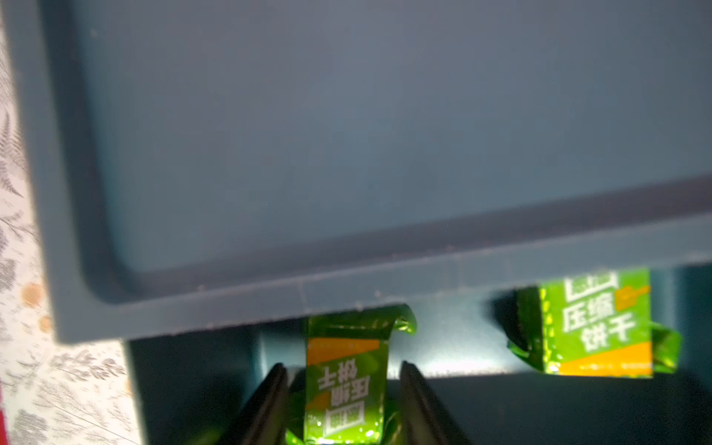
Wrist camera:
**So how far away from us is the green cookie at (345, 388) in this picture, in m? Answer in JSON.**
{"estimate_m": 0.084}

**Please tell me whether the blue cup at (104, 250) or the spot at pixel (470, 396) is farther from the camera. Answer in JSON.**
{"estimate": null}

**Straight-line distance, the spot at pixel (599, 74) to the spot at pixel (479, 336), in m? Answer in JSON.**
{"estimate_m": 0.097}

